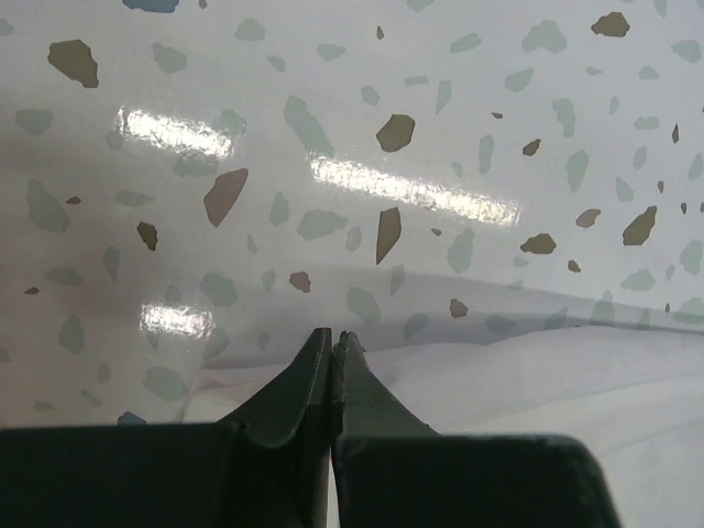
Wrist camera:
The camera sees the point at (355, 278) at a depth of 7.9 in.
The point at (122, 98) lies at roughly 6.7 in from the camera.
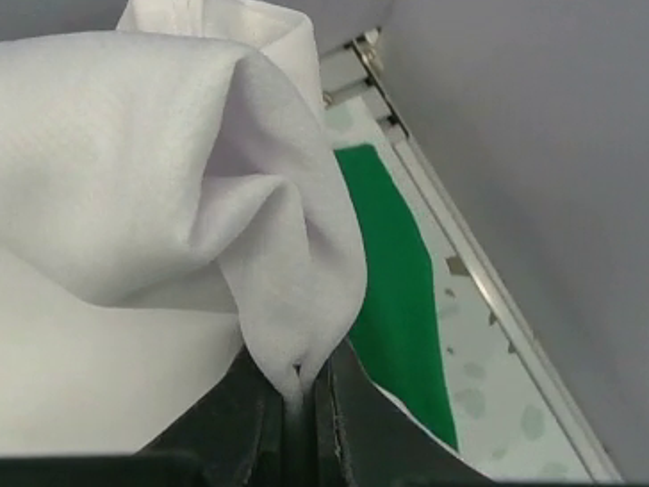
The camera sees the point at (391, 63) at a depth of 18.7 in.
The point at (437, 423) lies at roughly 9.8 in from the camera.
